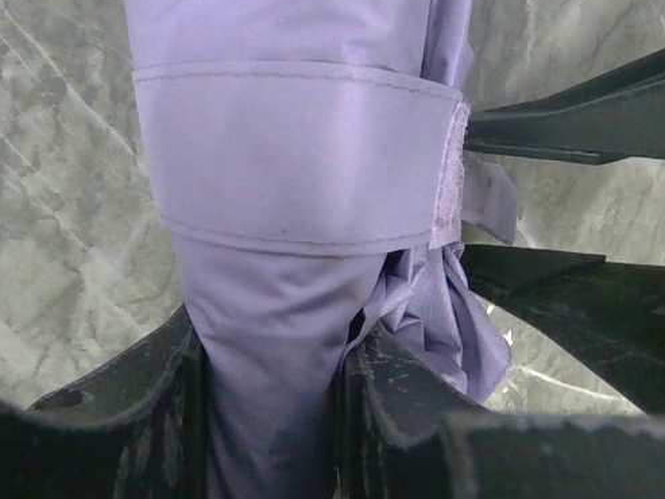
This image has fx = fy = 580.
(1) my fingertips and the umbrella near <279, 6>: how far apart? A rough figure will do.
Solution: 0.08 m
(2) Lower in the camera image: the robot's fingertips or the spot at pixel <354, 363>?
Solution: The spot at pixel <354, 363>
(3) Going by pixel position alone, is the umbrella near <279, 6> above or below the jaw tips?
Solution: Above
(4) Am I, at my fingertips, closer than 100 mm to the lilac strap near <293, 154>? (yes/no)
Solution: Yes
